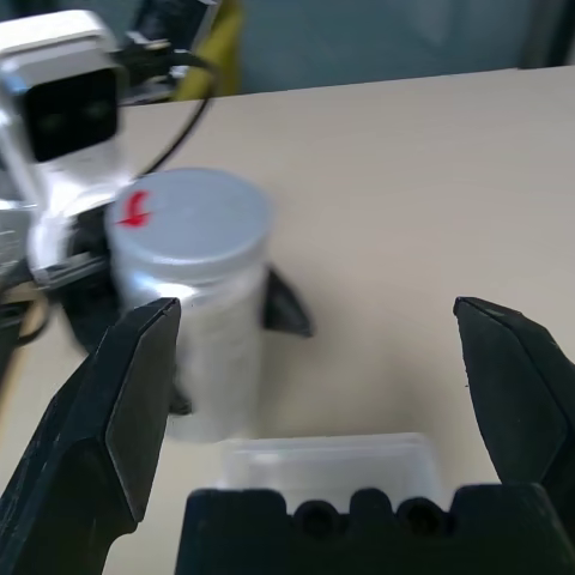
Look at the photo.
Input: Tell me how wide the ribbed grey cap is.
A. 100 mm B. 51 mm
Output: B.
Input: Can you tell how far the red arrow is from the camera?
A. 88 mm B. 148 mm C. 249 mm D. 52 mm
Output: B.
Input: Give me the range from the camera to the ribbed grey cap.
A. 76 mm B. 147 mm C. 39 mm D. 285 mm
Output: B.
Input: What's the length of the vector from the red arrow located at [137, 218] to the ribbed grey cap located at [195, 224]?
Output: 19 mm.
